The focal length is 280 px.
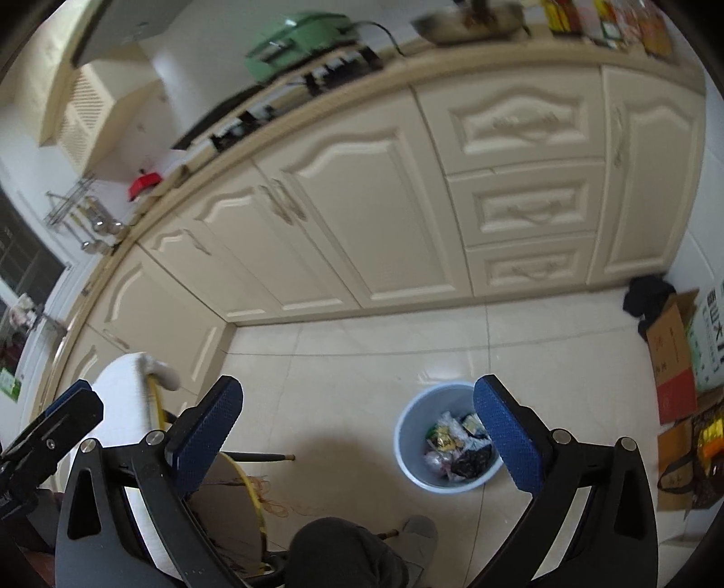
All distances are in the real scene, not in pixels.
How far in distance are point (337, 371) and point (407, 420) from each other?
0.43m

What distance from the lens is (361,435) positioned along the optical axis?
2.514 feet

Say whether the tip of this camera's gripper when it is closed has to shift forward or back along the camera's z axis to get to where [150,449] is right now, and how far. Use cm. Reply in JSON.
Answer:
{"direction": "back", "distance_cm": 7.1}

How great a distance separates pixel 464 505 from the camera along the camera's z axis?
521 mm

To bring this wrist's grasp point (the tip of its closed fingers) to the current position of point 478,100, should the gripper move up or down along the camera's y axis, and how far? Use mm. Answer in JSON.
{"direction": "up", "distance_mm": 370}

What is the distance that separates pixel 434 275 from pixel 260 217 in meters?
0.50

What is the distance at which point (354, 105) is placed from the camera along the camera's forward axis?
0.41 metres

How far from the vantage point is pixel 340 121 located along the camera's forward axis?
1.462 ft

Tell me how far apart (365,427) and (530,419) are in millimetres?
787

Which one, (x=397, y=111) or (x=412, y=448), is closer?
(x=397, y=111)

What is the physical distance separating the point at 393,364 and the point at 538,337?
1.521 ft

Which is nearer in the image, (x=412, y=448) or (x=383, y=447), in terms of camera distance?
(x=412, y=448)

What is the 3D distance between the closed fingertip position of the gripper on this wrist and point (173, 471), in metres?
0.09

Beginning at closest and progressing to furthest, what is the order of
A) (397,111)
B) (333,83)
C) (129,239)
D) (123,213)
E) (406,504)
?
(397,111) → (333,83) → (406,504) → (129,239) → (123,213)

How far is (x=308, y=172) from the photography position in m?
0.55

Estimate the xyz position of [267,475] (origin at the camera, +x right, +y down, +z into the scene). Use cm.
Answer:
(-30.5, 62.3, 79.2)

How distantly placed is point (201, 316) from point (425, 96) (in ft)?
3.99

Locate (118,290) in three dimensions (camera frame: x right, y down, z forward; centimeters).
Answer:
(-90.4, -2.2, 78.5)

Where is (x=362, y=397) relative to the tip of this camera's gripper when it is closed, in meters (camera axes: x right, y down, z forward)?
(0.022, 0.283, 0.716)

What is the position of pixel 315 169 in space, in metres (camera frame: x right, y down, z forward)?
(-0.084, -0.267, 0.545)

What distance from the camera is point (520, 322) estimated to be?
0.75 meters

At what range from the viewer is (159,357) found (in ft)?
3.01

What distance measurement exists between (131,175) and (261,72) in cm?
137.6

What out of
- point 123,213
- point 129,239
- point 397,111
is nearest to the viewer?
point 397,111

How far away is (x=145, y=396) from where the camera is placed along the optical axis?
9.14 inches

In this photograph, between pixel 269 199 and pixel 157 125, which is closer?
pixel 269 199

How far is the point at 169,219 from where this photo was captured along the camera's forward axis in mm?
733
